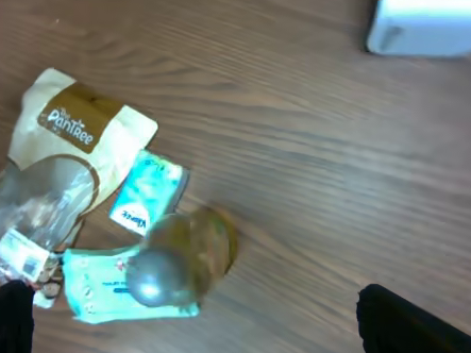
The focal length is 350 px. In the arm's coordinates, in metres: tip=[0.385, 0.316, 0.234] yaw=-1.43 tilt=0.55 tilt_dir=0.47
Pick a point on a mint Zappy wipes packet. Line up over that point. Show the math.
Mint Zappy wipes packet: at (102, 302)
Where the gripper would land: (254, 232)
Error right in the image ~ -0.146 m
Error up in the image ~ -0.069 m
Image right, in the arm's axes = (cos(yaw), sin(yaw)) = (cos(-1.43), sin(-1.43)) = (0.140, -0.990)
Image up, in the arm's axes = (-sin(yaw), cos(yaw)) = (0.990, 0.140)
Move = error right * image right + error up * image up = -0.146 * (0.140, -0.990) + (-0.069) * (0.990, 0.140) = (-0.089, 0.135) m
Target = tip + move = (0.385, 0.316) + (-0.089, 0.135) = (0.296, 0.451) m
Distance to move = sqrt((-0.089)**2 + 0.135**2) = 0.162 m
Already lined up (within 0.02 m)? 0.162 >= 0.02, so no
